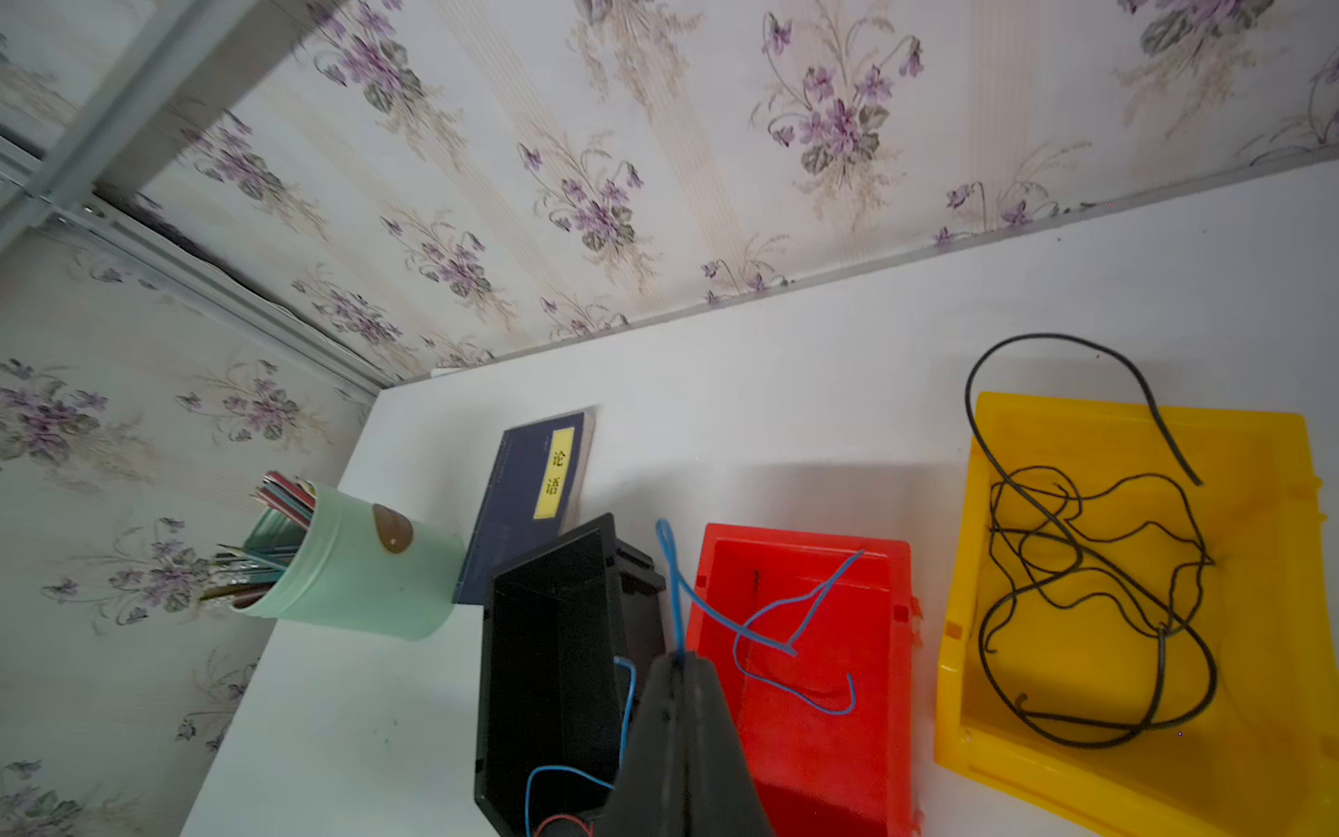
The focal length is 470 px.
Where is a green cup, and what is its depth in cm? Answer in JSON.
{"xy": [374, 570], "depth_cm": 41.2}
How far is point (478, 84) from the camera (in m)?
0.39
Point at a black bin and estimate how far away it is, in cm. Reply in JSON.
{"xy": [569, 608], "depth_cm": 41.0}
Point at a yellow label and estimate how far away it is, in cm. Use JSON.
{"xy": [560, 448], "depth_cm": 49.5}
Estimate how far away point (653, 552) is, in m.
0.40
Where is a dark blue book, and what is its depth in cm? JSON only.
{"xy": [527, 513], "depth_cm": 47.8}
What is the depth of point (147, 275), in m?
0.57
